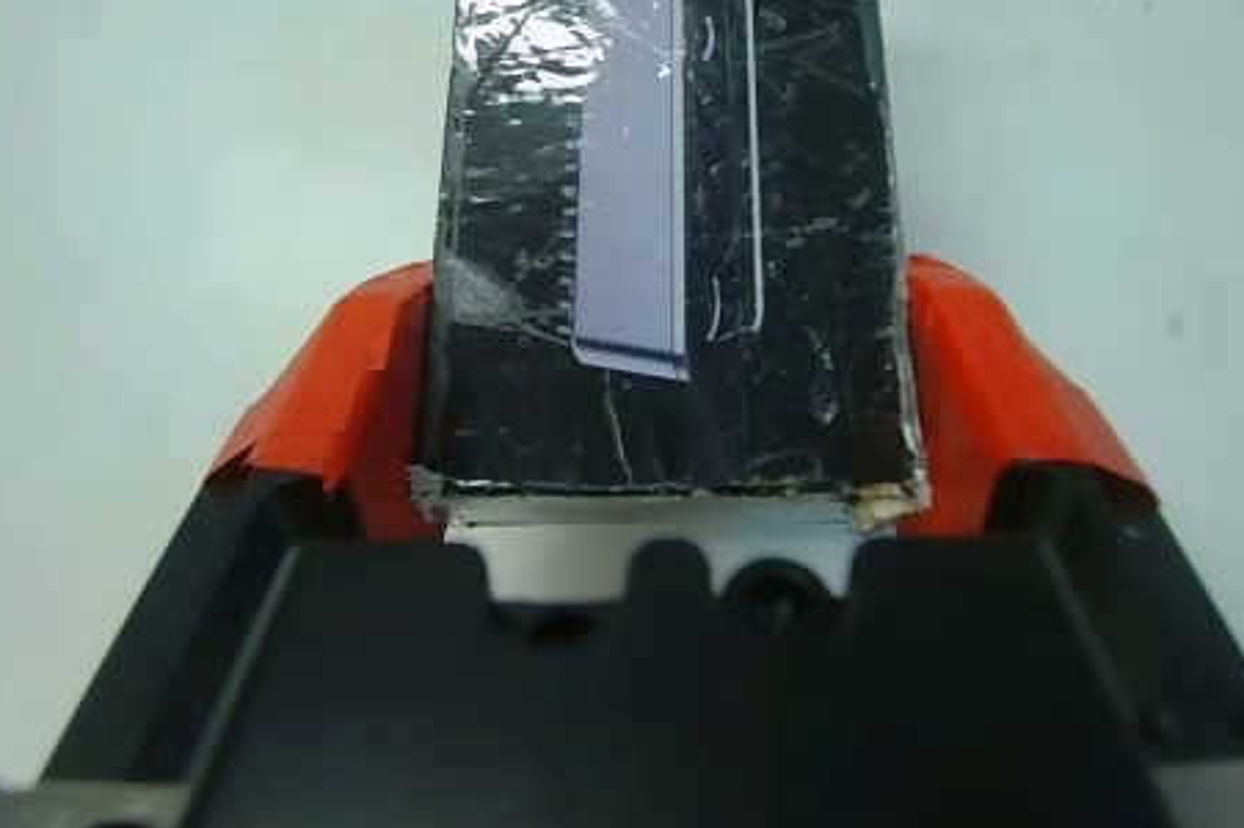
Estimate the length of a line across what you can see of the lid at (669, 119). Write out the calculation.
True span ~ 5.9 cm
Edges: (447, 116), (889, 123)
Span in pixels = sqrt((889 - 447)**2 + (123 - 116)**2) = 442 px
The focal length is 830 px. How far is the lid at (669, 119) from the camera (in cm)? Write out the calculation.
Depth = focal length * true span / span in pixels = 830 * 5.9 / 442 = 11.1 cm
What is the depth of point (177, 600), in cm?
6.8
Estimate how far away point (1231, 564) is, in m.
0.14
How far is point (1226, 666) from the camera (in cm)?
6.3
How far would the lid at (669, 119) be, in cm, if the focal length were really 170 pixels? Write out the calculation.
Depth = focal length * true span / span in pixels = 170 * 5.9 / 442 = 2.3 cm
